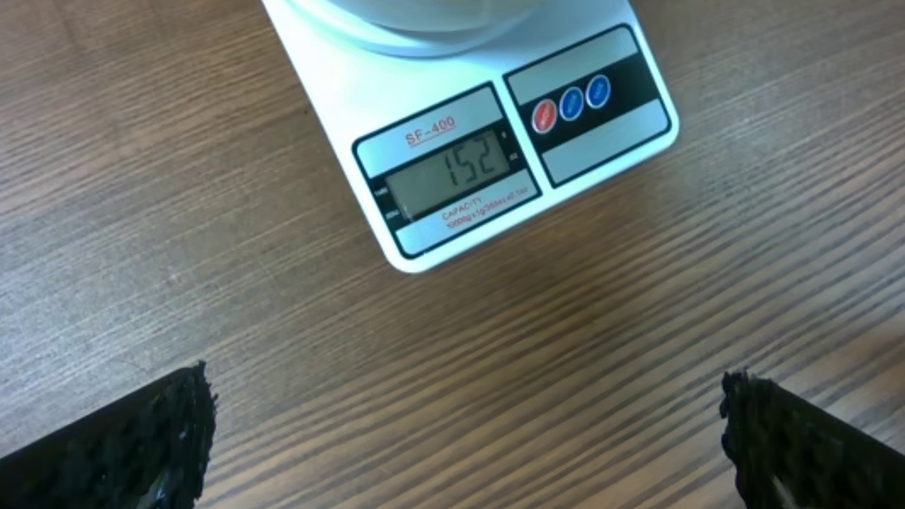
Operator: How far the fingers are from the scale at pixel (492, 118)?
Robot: 6.5 inches.
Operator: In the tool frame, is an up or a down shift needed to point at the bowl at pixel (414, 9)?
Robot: Up.
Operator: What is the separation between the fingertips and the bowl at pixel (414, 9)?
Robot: 4.9 inches.
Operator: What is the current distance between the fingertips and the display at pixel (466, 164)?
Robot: 6.1 inches.
